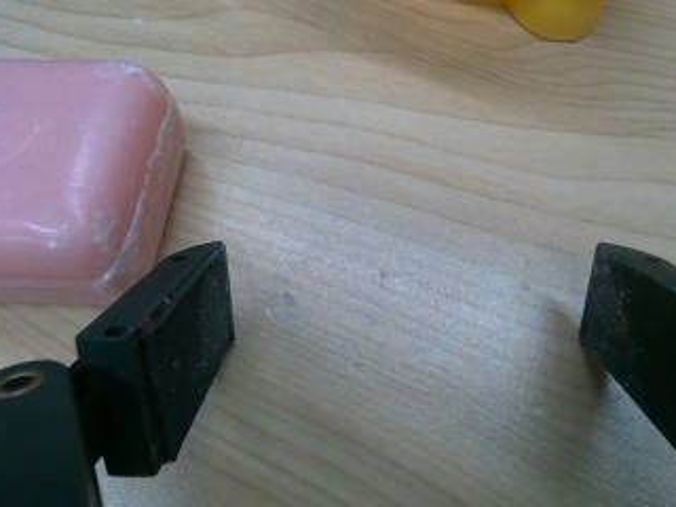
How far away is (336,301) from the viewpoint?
10.5cm

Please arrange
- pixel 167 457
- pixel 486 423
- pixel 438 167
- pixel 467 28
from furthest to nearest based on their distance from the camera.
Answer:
pixel 467 28 → pixel 438 167 → pixel 486 423 → pixel 167 457

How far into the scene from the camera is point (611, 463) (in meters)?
0.086

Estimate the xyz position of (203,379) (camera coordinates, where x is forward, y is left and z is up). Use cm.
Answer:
(8.0, 2.3, -2.1)

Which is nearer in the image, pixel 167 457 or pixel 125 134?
pixel 167 457

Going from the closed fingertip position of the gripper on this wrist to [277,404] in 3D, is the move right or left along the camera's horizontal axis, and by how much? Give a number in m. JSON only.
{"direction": "left", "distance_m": 0.029}

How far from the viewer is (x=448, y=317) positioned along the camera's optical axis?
102 mm

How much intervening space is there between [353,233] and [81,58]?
108mm

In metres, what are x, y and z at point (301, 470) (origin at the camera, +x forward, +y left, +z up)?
(0.090, 0.007, -0.042)

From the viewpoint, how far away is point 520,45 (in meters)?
0.141

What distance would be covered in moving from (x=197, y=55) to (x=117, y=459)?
122mm

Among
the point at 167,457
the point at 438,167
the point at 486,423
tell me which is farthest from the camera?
the point at 438,167

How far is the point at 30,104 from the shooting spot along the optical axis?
101 millimetres

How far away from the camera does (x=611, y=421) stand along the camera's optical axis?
9.0cm

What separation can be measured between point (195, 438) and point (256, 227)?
5.0cm

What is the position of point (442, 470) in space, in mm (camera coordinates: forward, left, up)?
(88, -20, -42)

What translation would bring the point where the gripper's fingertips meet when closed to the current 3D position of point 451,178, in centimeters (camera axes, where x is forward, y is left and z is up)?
(0.8, -1.3, 2.6)

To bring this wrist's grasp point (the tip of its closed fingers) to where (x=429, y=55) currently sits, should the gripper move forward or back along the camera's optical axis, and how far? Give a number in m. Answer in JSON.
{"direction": "forward", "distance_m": 0.029}

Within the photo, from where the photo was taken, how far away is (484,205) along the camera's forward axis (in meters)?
0.115

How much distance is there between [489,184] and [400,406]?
61 mm

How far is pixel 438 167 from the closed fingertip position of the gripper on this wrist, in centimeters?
3.2

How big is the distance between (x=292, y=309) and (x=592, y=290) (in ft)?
0.204

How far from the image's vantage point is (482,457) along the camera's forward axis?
8.8 cm

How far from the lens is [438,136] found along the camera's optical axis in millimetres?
126

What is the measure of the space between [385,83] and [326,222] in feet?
0.168

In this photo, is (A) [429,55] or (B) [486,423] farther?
(A) [429,55]
